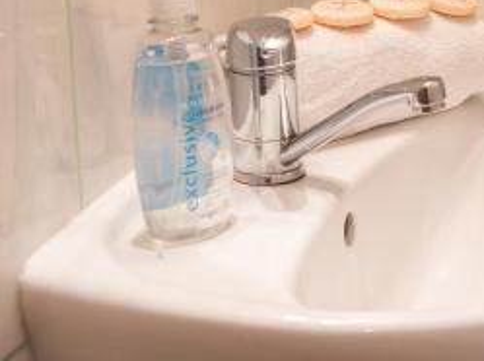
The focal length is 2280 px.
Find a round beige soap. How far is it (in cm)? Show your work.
Location: (343, 12)
Edge pixels: (311, 10), (374, 14)
Size in pixels = sqrt((374 - 311)^2 + (14 - 10)^2) = 63 px
Actual size ≈ 4.6 cm
Depth = focal length * actual size / size in pixels = 2280 * 4.6 / 63 = 166.5 cm
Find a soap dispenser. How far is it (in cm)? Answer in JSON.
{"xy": [179, 111], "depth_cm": 146.4}
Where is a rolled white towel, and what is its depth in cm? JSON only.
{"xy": [393, 63], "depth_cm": 167.9}
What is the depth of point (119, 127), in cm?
154.0
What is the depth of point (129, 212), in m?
1.509
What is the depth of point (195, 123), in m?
1.470
